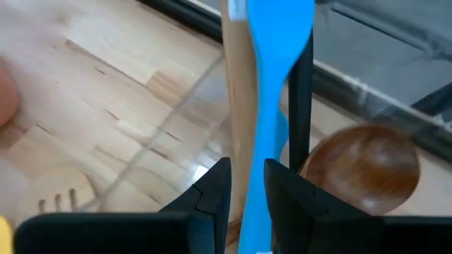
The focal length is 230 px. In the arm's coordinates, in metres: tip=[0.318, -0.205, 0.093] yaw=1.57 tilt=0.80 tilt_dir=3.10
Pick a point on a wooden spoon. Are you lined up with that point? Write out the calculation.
Wooden spoon: at (367, 166)
Where the gripper would land if lowered vertically: (240, 184)
Error right in the image ≈ 0.081 m
Error up in the image ≈ 0.010 m
Image right, in the arm's axes = (cos(yaw), sin(yaw)) = (cos(1.57), sin(1.57)) = (0.001, 1.000)
Image up, in the arm's axes = (-sin(yaw), cos(yaw)) = (-1.000, 0.001)
Move = error right × image right + error up × image up = 0.081 × (0.001, 1.000) + 0.010 × (-1.000, 0.001) = (-0.010, 0.081) m
Target = tip + move = (0.318, -0.205) + (-0.010, 0.081) = (0.308, -0.124) m
Length of the move = √((-0.010)² + 0.081²) = 0.082 m
Lined up (within 0.02 m)? 0.082 ≥ 0.02, so no
